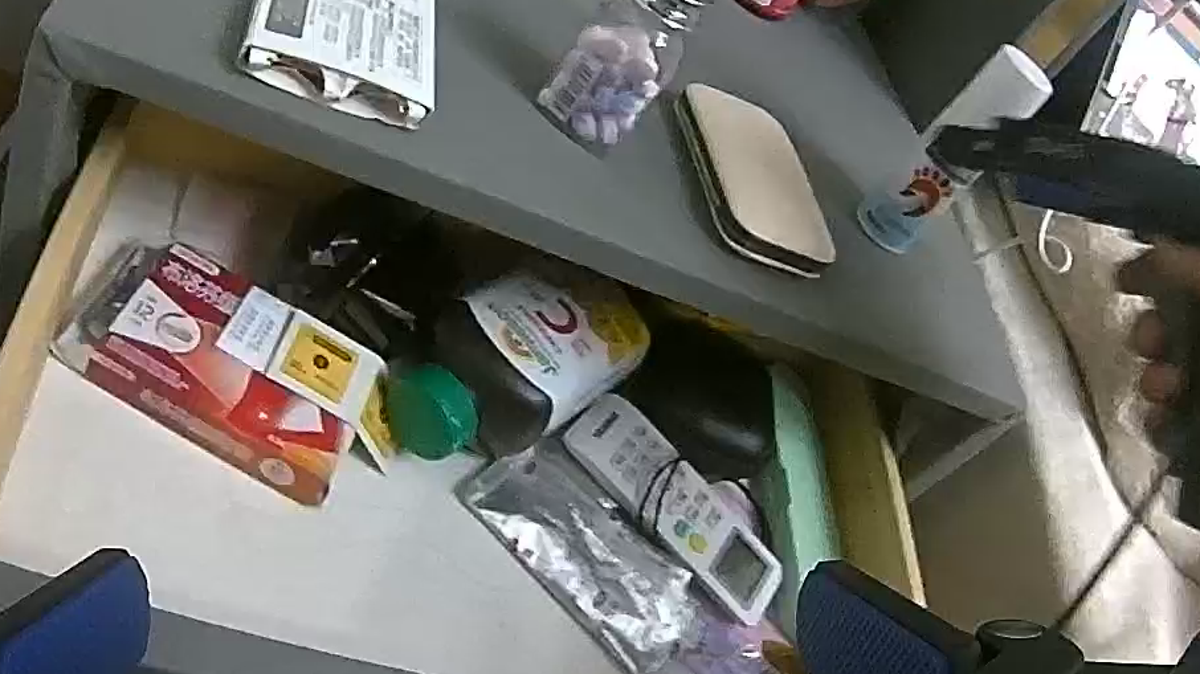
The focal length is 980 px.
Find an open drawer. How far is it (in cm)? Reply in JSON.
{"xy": [297, 518], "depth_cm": 39.2}
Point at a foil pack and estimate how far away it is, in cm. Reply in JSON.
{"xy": [588, 564], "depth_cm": 44.0}
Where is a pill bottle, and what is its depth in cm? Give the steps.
Position in the image: (621, 58)
Edge pixels: (595, 19), (670, 84)
Size in the image = √((670 − 595)² + (84 − 19)²) = 99 px
True size ≈ 4.1 cm
Depth = focal length × true size ÷ size in the image = 980 × 4.1 ÷ 99 = 40.6 cm
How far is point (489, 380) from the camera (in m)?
0.431
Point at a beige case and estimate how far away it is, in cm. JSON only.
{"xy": [754, 178], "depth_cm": 43.2}
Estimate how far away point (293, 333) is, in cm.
42.1
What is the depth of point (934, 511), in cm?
49.3
